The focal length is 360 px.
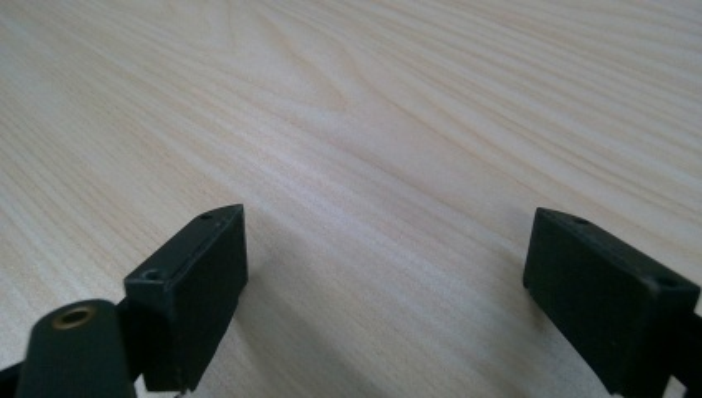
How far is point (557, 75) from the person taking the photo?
14.4cm

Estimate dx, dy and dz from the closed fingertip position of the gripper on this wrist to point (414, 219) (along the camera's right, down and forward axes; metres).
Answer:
(0.011, 0.000, 0.000)

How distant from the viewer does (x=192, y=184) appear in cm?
11.8

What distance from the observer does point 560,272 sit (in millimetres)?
77

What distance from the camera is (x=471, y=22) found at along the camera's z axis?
0.160 m

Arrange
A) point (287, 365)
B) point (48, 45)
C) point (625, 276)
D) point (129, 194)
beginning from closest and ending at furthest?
point (625, 276) → point (287, 365) → point (129, 194) → point (48, 45)

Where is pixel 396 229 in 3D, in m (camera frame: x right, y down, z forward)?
(0.014, 0.009, 0.111)

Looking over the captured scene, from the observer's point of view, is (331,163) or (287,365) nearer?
(287,365)

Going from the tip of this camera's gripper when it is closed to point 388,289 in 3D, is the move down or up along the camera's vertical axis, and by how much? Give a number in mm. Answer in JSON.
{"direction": "down", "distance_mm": 19}

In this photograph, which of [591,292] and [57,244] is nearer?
[591,292]

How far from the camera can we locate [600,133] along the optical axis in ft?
0.424

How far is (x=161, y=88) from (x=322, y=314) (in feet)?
0.352

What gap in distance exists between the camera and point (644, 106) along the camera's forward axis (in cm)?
13.5

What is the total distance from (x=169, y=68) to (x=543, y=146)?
14.7cm

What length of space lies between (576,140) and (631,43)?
6.5 cm

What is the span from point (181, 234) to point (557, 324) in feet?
0.269

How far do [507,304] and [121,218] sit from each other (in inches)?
4.66

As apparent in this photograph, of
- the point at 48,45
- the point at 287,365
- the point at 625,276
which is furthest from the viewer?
the point at 48,45

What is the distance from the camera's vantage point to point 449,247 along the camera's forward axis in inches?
4.25

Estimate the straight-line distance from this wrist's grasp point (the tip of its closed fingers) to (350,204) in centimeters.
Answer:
1.0

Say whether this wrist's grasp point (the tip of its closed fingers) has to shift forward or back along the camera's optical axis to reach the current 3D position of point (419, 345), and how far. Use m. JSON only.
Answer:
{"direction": "back", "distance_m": 0.018}

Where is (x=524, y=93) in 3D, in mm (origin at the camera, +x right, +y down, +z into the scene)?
(67, -41, 139)

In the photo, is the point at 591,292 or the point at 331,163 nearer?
the point at 591,292

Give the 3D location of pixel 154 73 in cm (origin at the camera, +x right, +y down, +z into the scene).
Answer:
(-7.8, -5.0, 14.3)

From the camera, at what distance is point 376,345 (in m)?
0.094

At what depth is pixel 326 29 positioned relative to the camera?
0.158 m

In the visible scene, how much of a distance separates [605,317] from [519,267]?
39 millimetres
